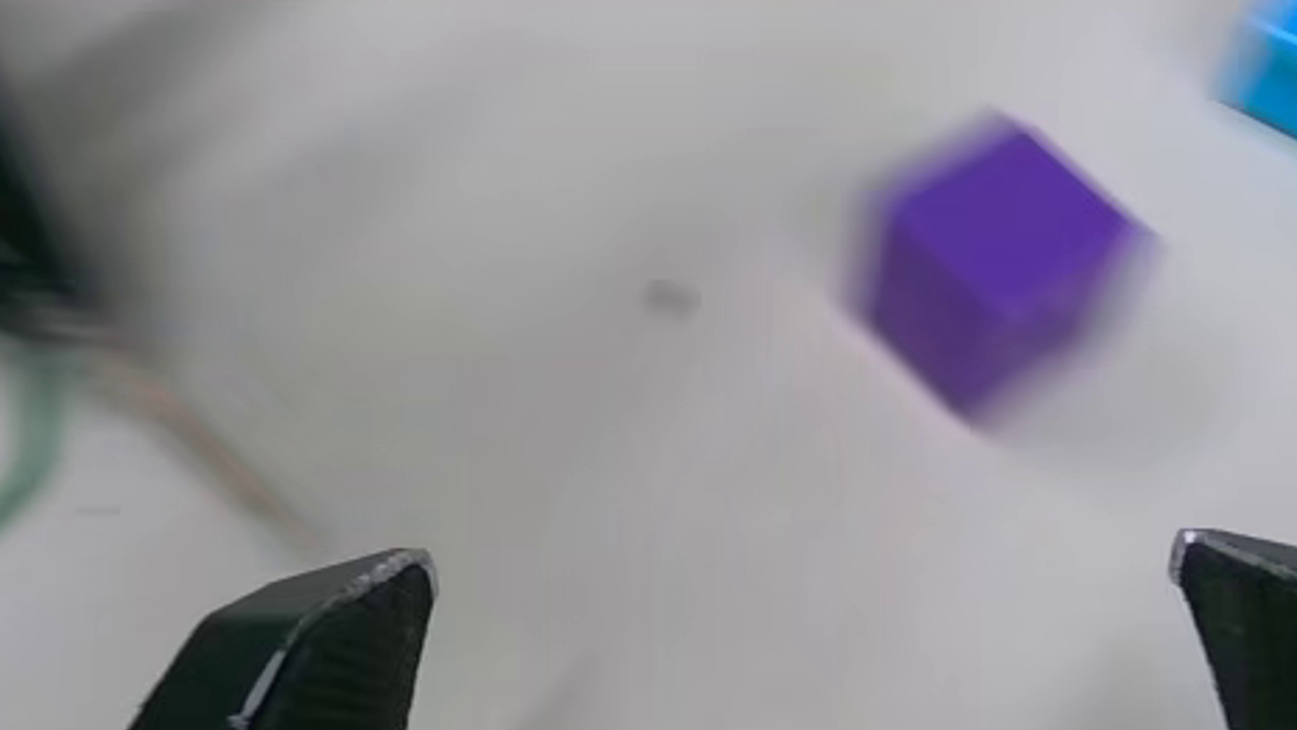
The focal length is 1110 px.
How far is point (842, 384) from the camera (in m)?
0.181
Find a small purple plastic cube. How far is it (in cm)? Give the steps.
Pixel: (1002, 250)
Edge pixels: (898, 353), (1078, 173)
Apparent size = sqrt((1078 - 898)**2 + (353 - 173)**2) = 255 px
True size ~ 3.7 cm
Distance = focal length * true size / apparent size = 1110 * 3.7 / 255 = 16.1 cm
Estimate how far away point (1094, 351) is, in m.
0.184
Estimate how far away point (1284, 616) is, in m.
0.086
